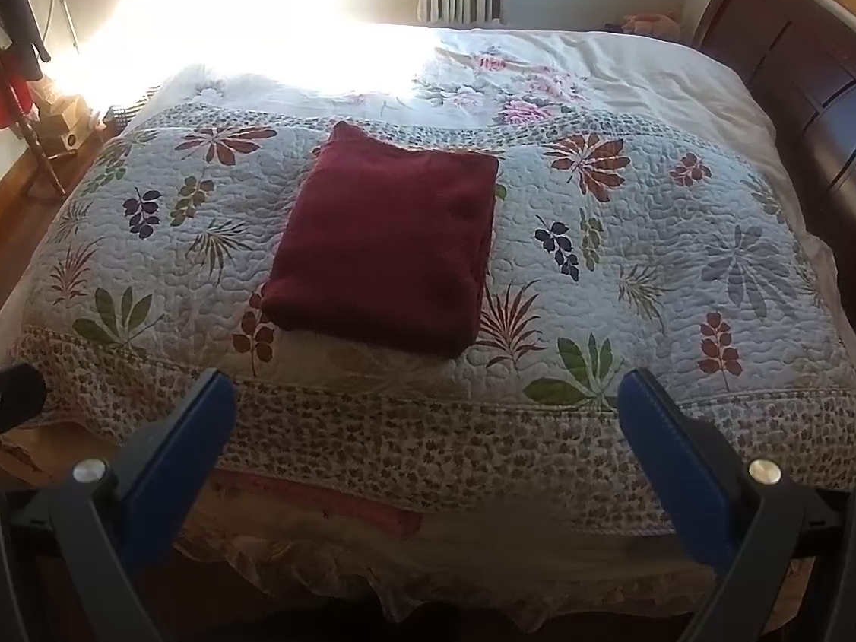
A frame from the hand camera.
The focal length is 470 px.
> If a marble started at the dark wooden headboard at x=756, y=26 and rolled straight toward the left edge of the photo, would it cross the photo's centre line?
yes
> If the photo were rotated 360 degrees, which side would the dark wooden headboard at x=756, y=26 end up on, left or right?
right
